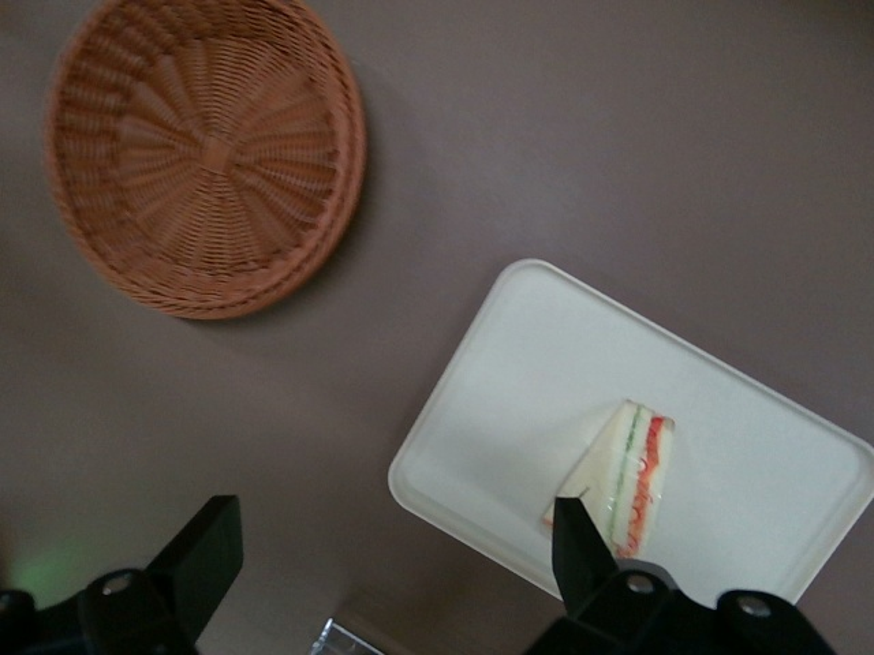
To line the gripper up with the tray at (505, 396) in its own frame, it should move 7.4 cm to the right and 5.8 cm down.
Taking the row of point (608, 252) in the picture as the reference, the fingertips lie below it.
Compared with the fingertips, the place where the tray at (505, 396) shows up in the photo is higher.
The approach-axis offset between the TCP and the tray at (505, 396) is 32.0 cm.
